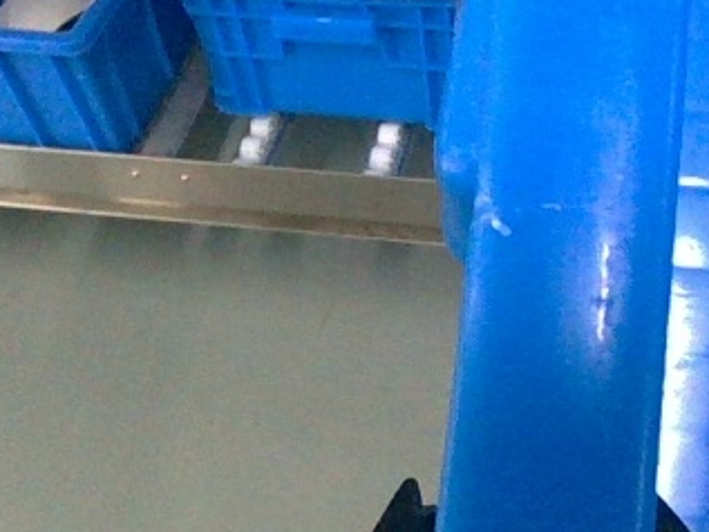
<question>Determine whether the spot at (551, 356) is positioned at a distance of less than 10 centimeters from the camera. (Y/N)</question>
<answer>Y.</answer>
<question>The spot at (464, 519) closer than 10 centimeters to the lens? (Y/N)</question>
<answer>Y.</answer>
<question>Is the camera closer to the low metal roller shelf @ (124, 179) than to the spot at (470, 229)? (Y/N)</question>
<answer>N.</answer>
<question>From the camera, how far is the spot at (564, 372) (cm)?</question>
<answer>6.9 centimeters.</answer>
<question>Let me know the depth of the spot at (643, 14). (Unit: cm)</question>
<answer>7.6 centimeters.</answer>
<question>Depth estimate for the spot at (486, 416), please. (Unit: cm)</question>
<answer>6.9 centimeters.</answer>
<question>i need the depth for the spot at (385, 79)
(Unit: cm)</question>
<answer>92.2 centimeters.</answer>
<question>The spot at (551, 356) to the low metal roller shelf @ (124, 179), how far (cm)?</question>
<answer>95.6 centimeters.</answer>
